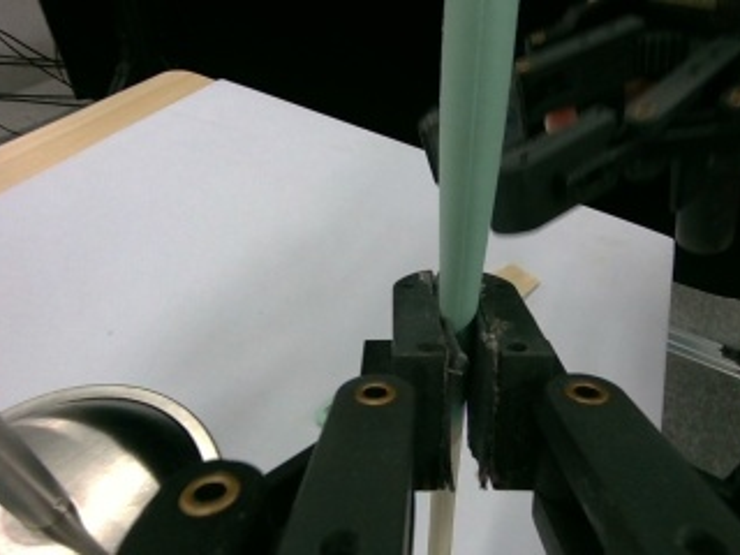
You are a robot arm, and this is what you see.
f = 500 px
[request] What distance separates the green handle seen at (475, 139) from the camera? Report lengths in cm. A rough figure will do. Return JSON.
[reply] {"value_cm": 7}
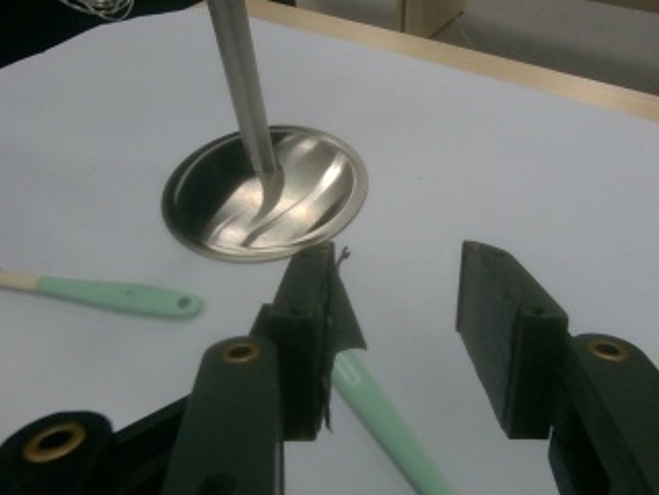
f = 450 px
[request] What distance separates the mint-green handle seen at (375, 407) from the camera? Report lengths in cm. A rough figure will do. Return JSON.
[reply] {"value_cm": 21}
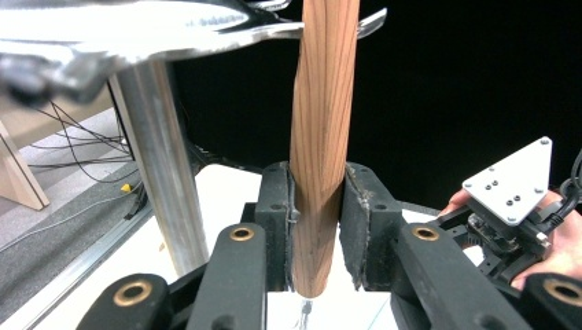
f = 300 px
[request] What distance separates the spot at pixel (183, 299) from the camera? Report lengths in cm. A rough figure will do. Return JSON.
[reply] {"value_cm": 6}
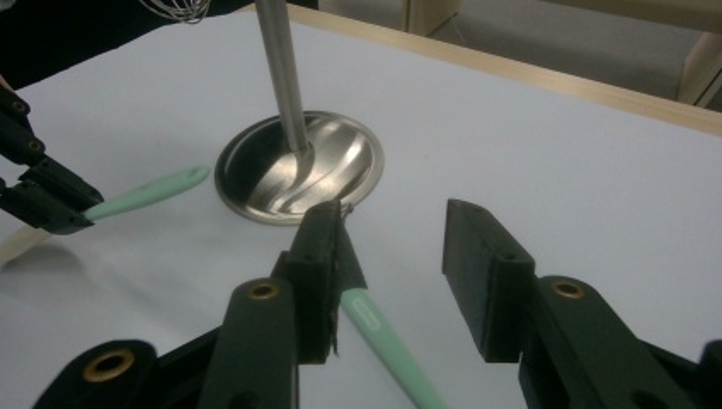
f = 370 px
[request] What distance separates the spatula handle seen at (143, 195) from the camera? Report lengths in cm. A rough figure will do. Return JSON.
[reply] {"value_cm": 20}
